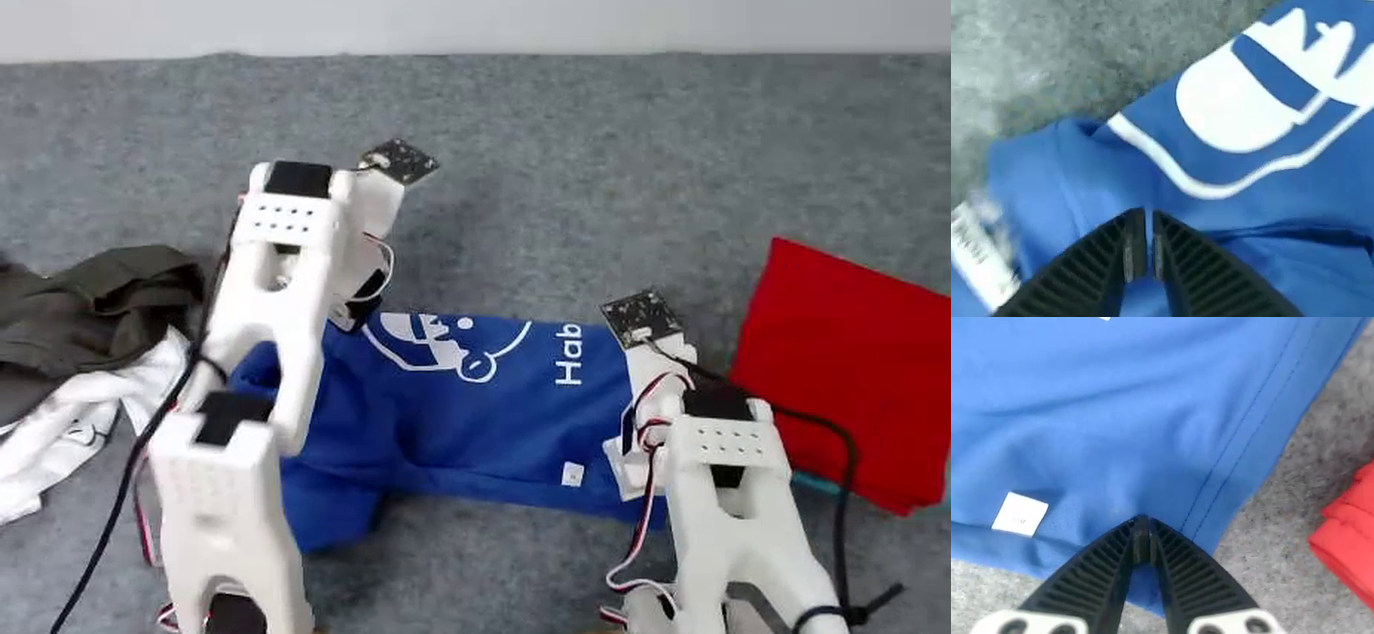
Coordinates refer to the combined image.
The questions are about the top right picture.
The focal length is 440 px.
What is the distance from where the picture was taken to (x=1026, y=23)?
5.36 inches

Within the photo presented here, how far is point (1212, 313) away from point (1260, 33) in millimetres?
84

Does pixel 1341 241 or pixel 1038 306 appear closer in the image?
pixel 1038 306

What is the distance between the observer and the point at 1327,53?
13.5cm

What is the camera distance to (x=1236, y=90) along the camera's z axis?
13.9 cm

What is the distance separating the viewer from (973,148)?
0.153 meters

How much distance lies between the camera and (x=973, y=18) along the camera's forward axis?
135mm

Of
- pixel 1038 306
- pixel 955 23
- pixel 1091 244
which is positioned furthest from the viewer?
pixel 955 23

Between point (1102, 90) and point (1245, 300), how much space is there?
0.269ft

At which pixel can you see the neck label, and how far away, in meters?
(971,238), 0.133 meters

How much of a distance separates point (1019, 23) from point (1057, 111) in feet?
0.098

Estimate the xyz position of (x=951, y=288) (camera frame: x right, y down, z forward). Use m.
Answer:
(-0.061, 0.038, 0.131)

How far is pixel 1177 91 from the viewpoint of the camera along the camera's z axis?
14.0 cm

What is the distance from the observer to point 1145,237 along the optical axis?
0.128 meters

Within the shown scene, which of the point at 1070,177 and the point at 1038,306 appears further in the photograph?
the point at 1070,177

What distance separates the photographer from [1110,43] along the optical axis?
5.46 inches

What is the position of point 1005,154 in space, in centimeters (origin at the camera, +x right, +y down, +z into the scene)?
(-4.7, -0.1, 13.5)

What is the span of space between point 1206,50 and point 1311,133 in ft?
0.142
